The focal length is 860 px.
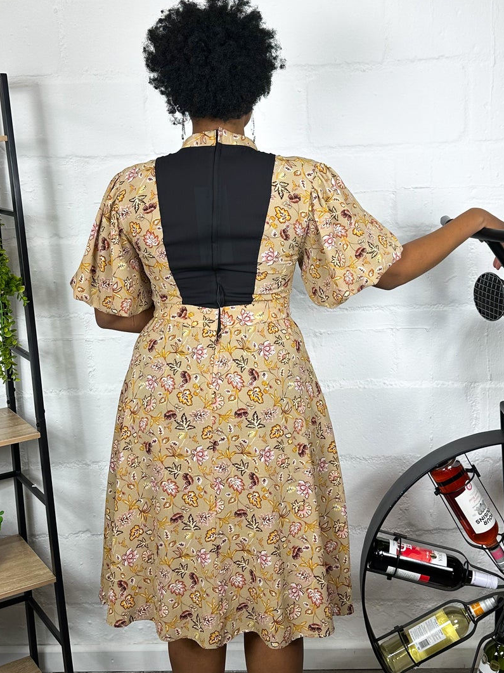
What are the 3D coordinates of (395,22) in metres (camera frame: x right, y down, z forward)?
(0.31, -0.68, 1.83)

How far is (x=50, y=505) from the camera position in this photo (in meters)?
1.89

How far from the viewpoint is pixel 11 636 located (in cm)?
226

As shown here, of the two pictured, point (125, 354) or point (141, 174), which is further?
point (125, 354)

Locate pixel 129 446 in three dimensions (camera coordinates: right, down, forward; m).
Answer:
(-0.22, 0.19, 1.54)

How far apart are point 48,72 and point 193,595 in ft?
3.83

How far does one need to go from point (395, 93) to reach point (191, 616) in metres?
1.15

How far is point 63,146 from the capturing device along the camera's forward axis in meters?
1.96

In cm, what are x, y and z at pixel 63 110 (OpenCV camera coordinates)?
(-43, -51, 194)

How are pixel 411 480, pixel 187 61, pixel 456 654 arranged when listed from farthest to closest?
pixel 456 654
pixel 411 480
pixel 187 61

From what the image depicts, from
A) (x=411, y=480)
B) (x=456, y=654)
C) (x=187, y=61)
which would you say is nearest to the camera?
(x=187, y=61)

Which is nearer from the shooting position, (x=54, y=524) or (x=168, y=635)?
(x=168, y=635)

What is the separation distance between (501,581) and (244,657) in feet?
2.27

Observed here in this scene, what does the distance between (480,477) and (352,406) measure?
339 mm

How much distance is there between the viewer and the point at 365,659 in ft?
7.16

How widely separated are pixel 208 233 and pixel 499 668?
1.08 meters

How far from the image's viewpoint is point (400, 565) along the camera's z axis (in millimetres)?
1828

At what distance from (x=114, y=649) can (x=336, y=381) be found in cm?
88

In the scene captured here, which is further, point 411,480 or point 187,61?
point 411,480

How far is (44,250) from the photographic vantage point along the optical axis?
2.03 metres

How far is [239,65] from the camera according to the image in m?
1.40

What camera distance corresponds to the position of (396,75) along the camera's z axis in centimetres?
186

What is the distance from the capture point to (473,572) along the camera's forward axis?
182 centimetres
